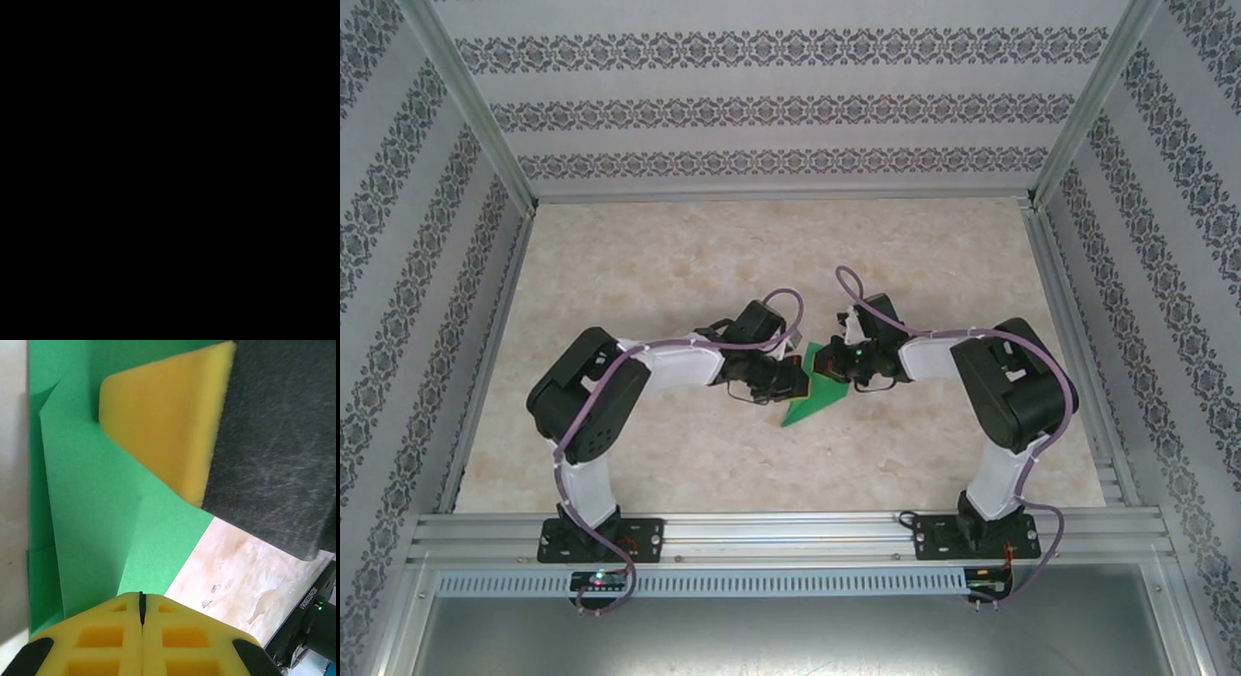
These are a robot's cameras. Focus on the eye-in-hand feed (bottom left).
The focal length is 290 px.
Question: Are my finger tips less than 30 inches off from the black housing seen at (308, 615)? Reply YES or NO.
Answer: YES

